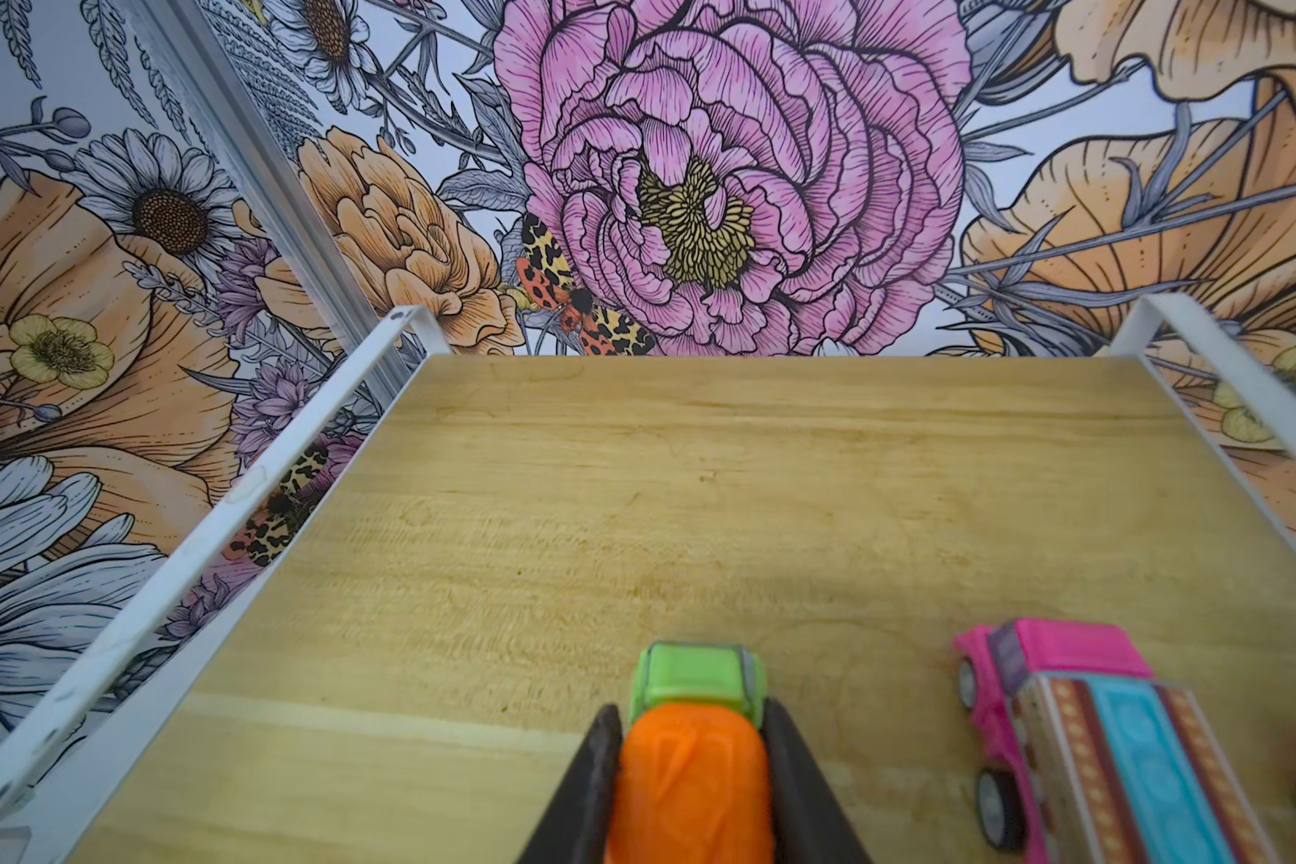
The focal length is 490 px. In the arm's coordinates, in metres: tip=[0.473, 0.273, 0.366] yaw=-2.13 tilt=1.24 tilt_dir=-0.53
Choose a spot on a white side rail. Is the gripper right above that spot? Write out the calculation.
White side rail: at (1161, 309)
Where the gripper would land: (685, 730)
Offset right in the image ~ 0.160 m
Offset up in the image ~ 0.114 m
Image right, in the arm's axes = (cos(yaw), sin(yaw)) = (cos(-2.13), sin(-2.13)) = (-0.531, -0.848)
Image up, in the arm's axes = (-sin(yaw), cos(yaw)) = (0.848, -0.531)
Move = offset right * image right + offset up * image up = 0.160 * (-0.531, -0.848) + 0.114 * (0.848, -0.531) = (0.012, -0.196) m
Target = tip + move = (0.473, 0.273) + (0.012, -0.196) = (0.485, 0.077) m
Length of the move = sqrt(0.012**2 + (-0.196)**2) = 0.196 m
Lined up (within 0.02 m)? 0.196 >= 0.02, so no
